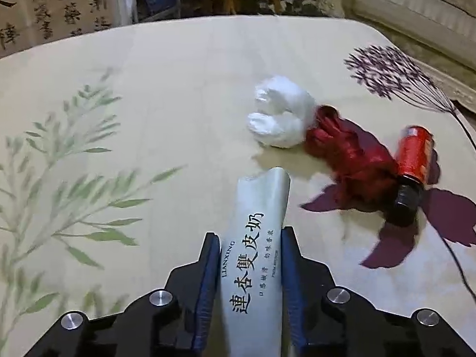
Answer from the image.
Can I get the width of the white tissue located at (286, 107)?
About 1.4 inches
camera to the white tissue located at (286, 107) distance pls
About 6.7 inches
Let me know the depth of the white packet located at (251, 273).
About 4.3 inches
